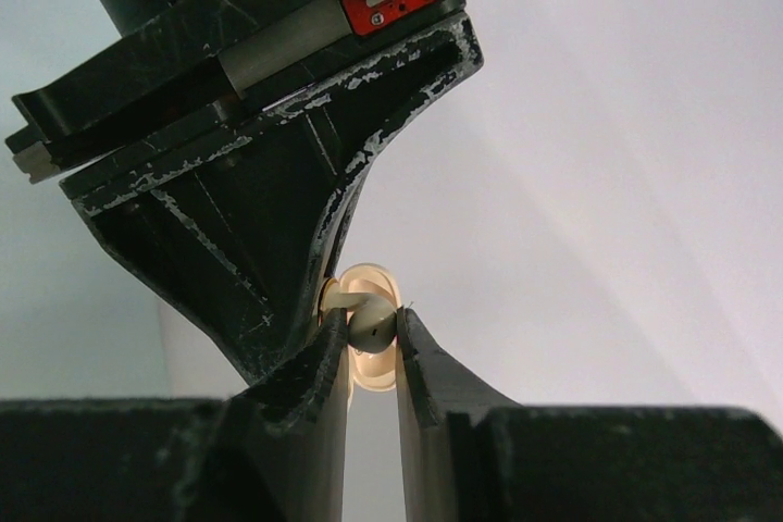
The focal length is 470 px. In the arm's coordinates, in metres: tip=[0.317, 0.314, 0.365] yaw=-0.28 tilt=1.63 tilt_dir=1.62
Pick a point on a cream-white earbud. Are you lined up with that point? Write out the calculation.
Cream-white earbud: pixel (371, 326)
Going straight down, the gripper lands at: (372, 316)
Gap right in the picture: about -0.001 m
Gap up in the picture: about -0.007 m
Picture right, in the arm's axes = (cos(yaw), sin(yaw)) = (cos(-0.28), sin(-0.28)) = (0.961, -0.276)
Picture up, in the arm's axes = (-sin(yaw), cos(yaw)) = (0.276, 0.961)
Move = gap right * picture right + gap up * picture up = -0.001 * (0.961, -0.276) + (-0.007) * (0.276, 0.961) = (-0.003, -0.006) m
New position = tip + move = (0.317, 0.314) + (-0.003, -0.006) = (0.314, 0.308) m
Length of the move = sqrt((-0.003)^2 + (-0.006)^2) = 0.007 m
Lined up (within 0.02 m)? 0.007 < 0.02, so yes
